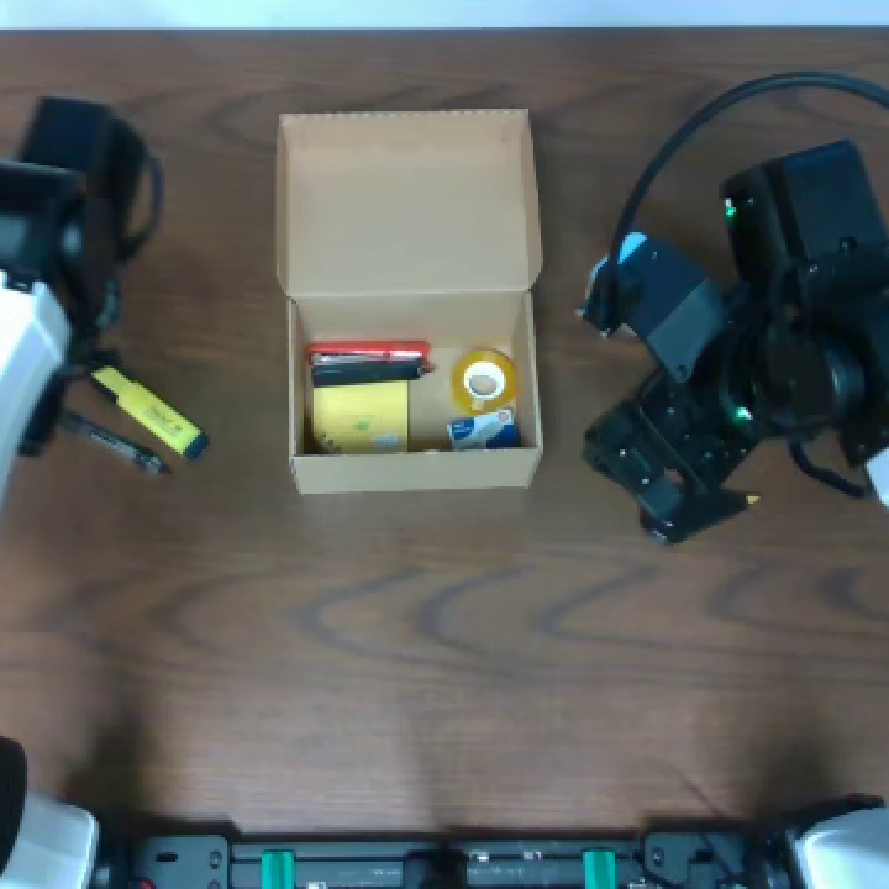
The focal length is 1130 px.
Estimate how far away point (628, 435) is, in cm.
61.3
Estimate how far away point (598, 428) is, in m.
0.608
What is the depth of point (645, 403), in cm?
59.5
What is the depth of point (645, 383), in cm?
60.9
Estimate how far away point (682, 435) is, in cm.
60.1
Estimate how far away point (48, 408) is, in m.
0.647
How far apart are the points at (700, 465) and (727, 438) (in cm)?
2.1
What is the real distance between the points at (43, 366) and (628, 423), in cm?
30.6
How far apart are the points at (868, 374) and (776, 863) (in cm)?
38.9
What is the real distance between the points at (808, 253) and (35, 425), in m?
0.420
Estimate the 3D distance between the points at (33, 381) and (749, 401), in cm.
34.1
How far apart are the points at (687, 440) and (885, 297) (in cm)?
16.9
